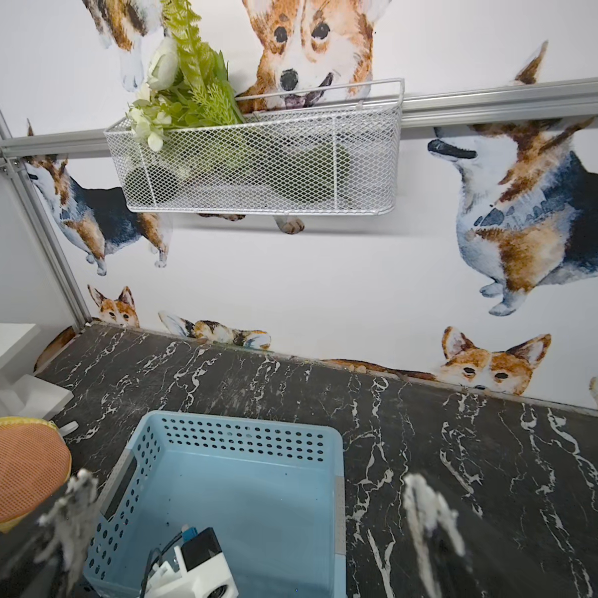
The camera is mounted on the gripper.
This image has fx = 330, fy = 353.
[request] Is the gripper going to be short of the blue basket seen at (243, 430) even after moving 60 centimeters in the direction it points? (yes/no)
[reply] no
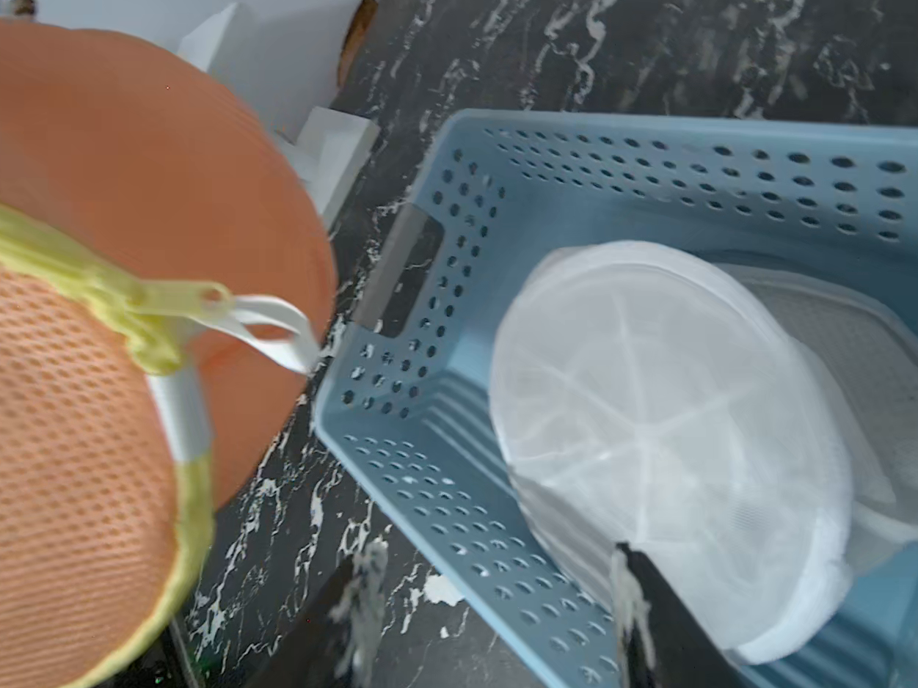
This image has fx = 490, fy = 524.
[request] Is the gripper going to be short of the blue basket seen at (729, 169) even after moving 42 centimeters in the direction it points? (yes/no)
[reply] no
